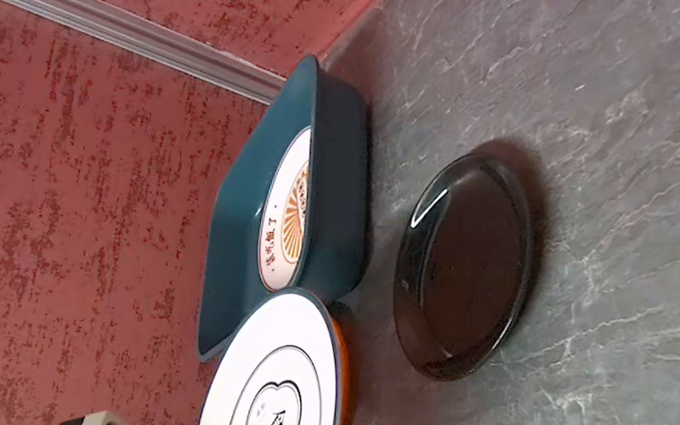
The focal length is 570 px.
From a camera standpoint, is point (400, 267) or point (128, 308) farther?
point (128, 308)

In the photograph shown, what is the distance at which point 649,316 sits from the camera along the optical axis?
264 mm

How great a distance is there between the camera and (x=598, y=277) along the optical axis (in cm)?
29.8

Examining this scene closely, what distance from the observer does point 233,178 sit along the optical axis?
81.7 cm

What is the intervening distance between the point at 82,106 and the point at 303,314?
1.974 ft

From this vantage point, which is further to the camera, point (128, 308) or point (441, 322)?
point (128, 308)

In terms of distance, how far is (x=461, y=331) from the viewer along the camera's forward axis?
0.385m

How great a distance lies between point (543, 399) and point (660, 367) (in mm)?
75

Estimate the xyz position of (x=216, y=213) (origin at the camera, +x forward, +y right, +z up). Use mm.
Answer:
(842, -170, -7)

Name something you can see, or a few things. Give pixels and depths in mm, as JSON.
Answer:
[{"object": "black plate", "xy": [467, 261], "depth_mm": 402}]

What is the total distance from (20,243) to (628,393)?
2.449ft

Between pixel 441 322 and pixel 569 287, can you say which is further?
pixel 441 322

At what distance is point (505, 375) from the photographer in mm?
344

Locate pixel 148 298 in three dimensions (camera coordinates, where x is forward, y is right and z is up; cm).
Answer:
(82.6, -26.3, -11.7)

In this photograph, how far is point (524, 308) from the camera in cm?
34.4

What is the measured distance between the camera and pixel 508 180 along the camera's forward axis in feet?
1.195

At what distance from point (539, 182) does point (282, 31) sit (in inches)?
21.72

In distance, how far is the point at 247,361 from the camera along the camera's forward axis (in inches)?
16.22
